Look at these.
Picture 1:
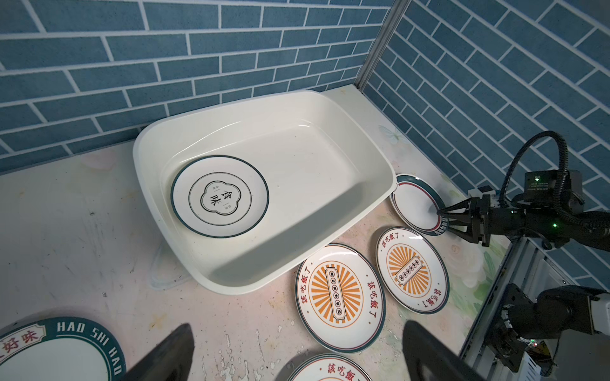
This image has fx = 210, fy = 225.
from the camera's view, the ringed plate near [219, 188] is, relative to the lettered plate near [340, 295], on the left.
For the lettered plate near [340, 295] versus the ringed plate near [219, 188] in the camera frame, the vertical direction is down.
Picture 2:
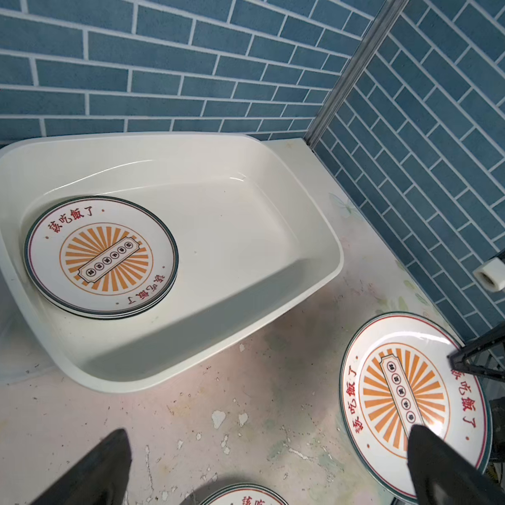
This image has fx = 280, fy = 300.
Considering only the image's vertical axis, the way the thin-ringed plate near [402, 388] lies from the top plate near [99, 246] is down.
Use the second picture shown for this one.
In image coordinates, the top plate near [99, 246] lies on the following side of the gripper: left.
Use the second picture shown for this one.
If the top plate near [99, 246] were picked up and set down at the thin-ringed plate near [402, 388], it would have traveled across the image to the right.
